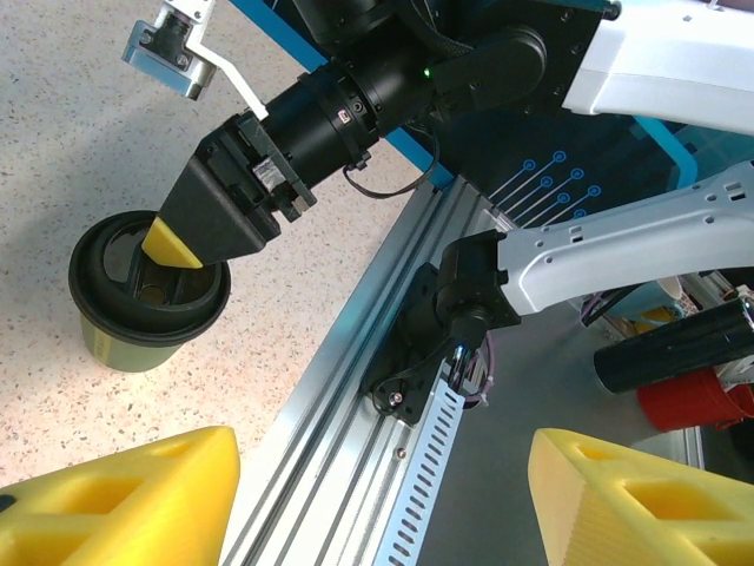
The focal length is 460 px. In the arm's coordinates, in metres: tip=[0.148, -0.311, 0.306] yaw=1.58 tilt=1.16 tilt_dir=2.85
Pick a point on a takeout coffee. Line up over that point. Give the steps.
Takeout coffee: pixel (124, 336)
Where the gripper would land: (138, 542)
Offset right in the picture ~ -0.050 m
Offset up in the picture ~ 0.091 m
Picture right, in the arm's axes = (cos(yaw), sin(yaw)) = (cos(1.58), sin(1.58)) = (-0.009, 1.000)
Picture up, in the arm's axes = (-sin(yaw), cos(yaw)) = (-1.000, -0.009)
Move = offset right * picture right + offset up * picture up = -0.050 * (-0.009, 1.000) + 0.091 * (-1.000, -0.009) = (-0.091, -0.051) m
Goal = tip + move = (0.148, -0.311) + (-0.091, -0.051) = (0.057, -0.362) m
Distance to move = sqrt((-0.091)**2 + (-0.051)**2) = 0.104 m
Lined up already (within 0.02 m)? 0.104 >= 0.02, so no
